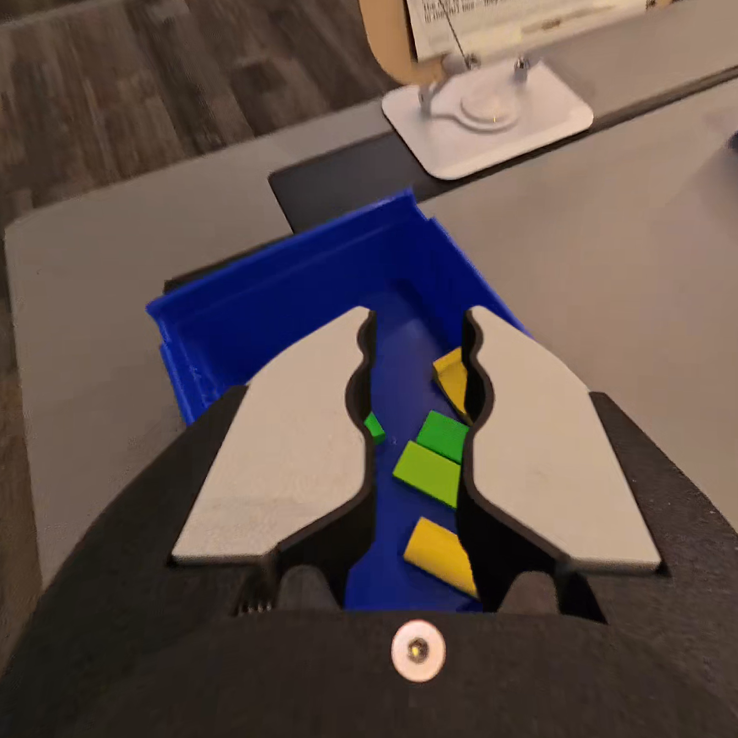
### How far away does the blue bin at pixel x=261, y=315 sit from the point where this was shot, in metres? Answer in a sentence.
The camera sees the blue bin at pixel x=261, y=315 at a depth of 0.377 m.

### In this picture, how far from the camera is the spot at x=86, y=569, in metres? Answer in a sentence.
Seen from the camera, the spot at x=86, y=569 lies at a depth of 0.068 m.

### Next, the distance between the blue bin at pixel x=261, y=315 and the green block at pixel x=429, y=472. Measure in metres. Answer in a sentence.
The 3D distance between the blue bin at pixel x=261, y=315 and the green block at pixel x=429, y=472 comes to 0.186 m.

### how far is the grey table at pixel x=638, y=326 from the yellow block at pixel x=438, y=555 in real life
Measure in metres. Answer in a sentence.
The estimated distance from the grey table at pixel x=638, y=326 to the yellow block at pixel x=438, y=555 is 0.271 m.

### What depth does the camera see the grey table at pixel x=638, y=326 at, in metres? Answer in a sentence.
The camera depth at the grey table at pixel x=638, y=326 is 0.379 m.

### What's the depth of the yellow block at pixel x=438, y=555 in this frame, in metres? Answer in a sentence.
The yellow block at pixel x=438, y=555 sits 0.305 m from the camera.

